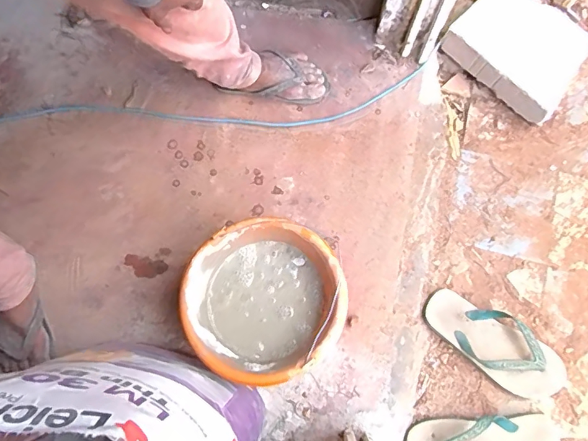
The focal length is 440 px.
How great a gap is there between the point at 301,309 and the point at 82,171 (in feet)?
1.882

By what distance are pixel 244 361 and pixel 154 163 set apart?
480 mm

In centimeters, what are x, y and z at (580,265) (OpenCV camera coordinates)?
(59.2, 9.3, 91.5)

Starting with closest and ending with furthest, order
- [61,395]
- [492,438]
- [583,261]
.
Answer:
1. [61,395]
2. [492,438]
3. [583,261]

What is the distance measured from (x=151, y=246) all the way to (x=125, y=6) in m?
0.485

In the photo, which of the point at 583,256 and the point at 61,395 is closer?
the point at 61,395

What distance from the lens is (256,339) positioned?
740 millimetres

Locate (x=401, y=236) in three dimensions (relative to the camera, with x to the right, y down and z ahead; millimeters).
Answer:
(217, 32, 892)

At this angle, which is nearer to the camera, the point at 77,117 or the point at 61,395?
the point at 61,395

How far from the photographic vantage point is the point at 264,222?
720 mm

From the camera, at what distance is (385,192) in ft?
2.993

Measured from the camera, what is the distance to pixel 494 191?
3.068ft

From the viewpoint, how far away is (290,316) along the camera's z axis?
74.9 cm

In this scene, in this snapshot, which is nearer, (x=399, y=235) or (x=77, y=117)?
(x=399, y=235)

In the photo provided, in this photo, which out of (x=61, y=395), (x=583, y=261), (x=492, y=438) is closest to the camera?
(x=61, y=395)

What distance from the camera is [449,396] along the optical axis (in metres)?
0.844

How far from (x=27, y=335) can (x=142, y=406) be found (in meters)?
0.517

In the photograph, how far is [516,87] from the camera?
2.991ft

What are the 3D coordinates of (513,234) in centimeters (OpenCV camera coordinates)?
(45.7, 2.9, 92.0)

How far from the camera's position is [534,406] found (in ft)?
2.754

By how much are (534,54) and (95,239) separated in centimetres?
99.3

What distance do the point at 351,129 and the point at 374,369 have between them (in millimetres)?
490

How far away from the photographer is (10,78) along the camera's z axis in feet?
3.277
